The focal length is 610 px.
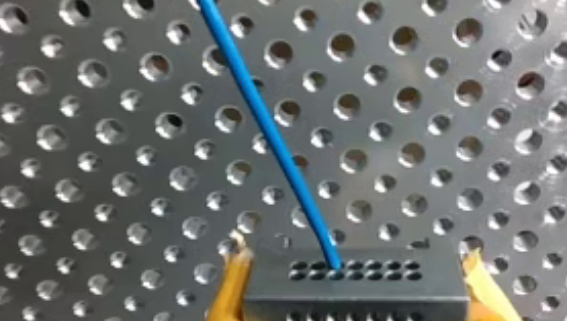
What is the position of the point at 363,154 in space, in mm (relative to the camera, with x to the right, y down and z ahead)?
(28, -2, 216)

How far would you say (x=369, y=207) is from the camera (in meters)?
0.223

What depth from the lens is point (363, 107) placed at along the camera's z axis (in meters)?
0.206

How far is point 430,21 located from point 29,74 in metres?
0.131

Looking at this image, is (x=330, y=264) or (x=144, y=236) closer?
(x=330, y=264)

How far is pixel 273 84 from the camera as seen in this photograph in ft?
0.672

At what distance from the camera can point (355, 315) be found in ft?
0.374

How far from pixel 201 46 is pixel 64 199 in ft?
0.251

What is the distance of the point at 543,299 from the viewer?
0.232m

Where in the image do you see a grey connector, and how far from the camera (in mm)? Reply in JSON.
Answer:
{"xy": [357, 305], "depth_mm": 110}

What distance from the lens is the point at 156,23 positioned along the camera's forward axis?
0.200 meters

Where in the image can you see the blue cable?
(254, 105)

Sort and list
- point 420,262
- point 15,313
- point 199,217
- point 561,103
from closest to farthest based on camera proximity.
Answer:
point 420,262 → point 561,103 → point 199,217 → point 15,313

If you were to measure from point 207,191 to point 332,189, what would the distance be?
0.045 m

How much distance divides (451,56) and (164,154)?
102mm

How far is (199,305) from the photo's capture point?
0.243 metres

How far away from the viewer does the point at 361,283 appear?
11.4 centimetres

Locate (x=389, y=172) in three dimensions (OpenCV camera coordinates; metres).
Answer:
(0.037, 0.004, 0.214)
